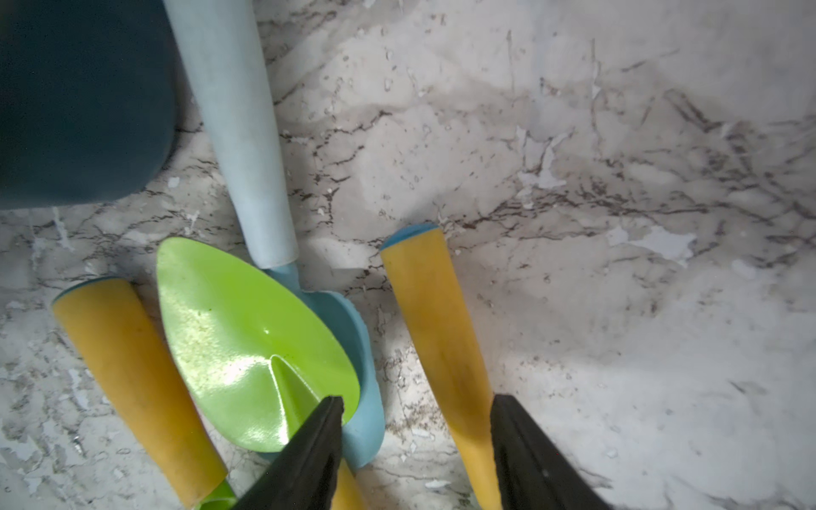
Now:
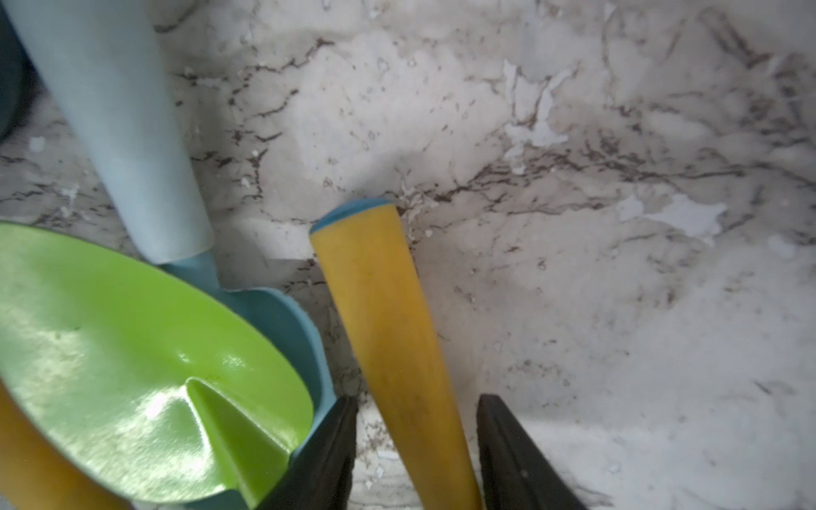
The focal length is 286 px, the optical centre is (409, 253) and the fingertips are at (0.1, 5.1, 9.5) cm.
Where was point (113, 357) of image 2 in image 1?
[228, 332]
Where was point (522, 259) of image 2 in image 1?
[531, 274]
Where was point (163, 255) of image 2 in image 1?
[267, 263]
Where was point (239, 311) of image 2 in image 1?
[312, 308]
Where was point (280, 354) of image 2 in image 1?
[339, 344]
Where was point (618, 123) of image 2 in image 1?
[605, 171]
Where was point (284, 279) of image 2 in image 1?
[345, 284]
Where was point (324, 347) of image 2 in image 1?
[371, 340]
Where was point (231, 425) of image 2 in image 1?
[298, 395]
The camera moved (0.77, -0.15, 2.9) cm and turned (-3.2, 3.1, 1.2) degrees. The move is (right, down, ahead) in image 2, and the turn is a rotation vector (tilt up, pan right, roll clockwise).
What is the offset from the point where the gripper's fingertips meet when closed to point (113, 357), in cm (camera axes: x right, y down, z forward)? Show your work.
Same point in image 1: (228, 332)
Lens distortion: small
With the camera's turn undone = (228, 332) rotated by (3.2, -3.1, -1.2) degrees = (210, 322)
Shift in x = 210 - 113 = 97 px
Pixels from centre = 210 - 409 = -199 px
Depth = (focal length * move right - pixels from centre * move ahead) / shift = (286 * 0.77 - (-199) * 2.9) / 97 = (220.22 - (-577.1)) / 97 = 797.32 / 97 = 8.2 cm
Right of the camera ≈ -8.6 cm
Down from the camera ≈ 2.8 cm
Offset = (right, down, depth) - fingertips = (-8.6, 2.8, 8.2) - (0.1, 5.1, 9.5) = (-8.7, -2.3, -1.3) cm
Between the fingers? no
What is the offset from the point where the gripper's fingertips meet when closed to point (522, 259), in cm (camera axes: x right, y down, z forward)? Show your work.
Same point in image 1: (531, 274)
Lens distortion: small
With the camera's turn undone = (531, 274) rotated by (3.2, -3.1, -1.2) degrees = (513, 255)
Shift in x = 513 - 522 = -9 px, too small to triangulate
Depth ≈ 9.4 cm
Right of the camera = (x - centre x) * depth / focal length = (522 - 409) * 9.4 / 286 = 3.7 cm
Down from the camera = (y - centre y) * depth / focal length = (259 - 253) * 9.4 / 286 = 0.2 cm
Offset = (right, down, depth) - fingertips = (3.7, 0.2, 9.4) - (0.1, 5.1, 9.5) = (3.6, -4.9, -0.1) cm
Between the fingers? no
